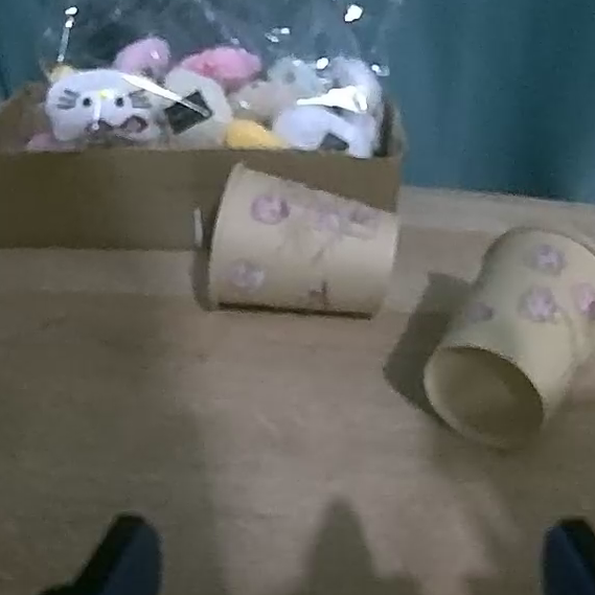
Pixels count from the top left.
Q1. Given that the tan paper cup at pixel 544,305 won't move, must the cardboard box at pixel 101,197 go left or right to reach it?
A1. Right.

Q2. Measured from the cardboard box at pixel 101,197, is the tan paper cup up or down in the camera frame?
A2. Down.

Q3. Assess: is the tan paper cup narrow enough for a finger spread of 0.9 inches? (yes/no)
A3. No.

